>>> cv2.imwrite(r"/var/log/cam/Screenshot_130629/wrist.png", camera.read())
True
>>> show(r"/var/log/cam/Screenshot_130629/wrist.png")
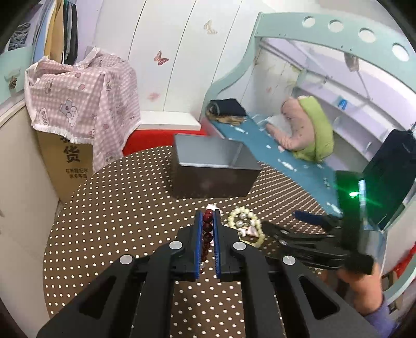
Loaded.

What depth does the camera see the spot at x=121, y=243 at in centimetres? 17.2
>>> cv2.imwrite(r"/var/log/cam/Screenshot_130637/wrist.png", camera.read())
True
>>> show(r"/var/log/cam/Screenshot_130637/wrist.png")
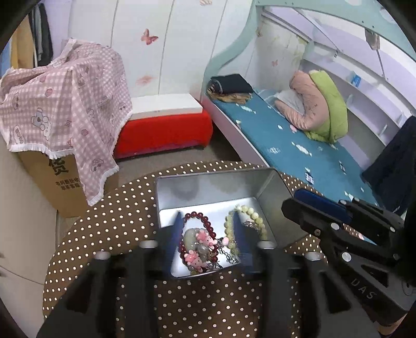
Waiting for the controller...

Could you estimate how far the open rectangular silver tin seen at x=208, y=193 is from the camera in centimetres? 18.9
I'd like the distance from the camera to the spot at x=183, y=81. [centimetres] 118.6
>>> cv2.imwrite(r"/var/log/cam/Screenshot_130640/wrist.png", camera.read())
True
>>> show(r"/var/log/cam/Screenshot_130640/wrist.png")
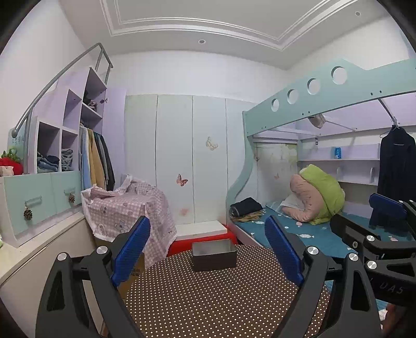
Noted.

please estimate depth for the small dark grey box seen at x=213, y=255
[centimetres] 46.2
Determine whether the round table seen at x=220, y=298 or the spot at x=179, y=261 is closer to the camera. round table seen at x=220, y=298
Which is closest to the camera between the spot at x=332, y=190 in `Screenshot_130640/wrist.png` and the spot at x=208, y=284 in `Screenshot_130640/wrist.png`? spot at x=208, y=284 in `Screenshot_130640/wrist.png`
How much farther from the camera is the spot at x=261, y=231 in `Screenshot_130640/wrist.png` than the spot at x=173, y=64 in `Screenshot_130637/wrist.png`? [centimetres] 30.9
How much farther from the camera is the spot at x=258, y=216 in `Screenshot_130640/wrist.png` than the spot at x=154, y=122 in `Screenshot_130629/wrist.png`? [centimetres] 52.4
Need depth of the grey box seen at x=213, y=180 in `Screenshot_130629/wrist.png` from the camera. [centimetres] 24.8
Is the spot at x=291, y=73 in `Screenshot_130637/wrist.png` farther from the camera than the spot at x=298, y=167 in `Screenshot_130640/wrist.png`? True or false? false
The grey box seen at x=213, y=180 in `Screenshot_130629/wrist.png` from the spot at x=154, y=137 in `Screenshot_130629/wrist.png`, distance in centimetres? 103.5
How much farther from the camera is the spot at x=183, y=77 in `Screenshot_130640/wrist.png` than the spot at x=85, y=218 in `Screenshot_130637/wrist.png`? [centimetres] 153.9
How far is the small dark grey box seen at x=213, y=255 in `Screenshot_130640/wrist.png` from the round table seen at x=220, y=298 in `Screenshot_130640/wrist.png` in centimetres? 15.0
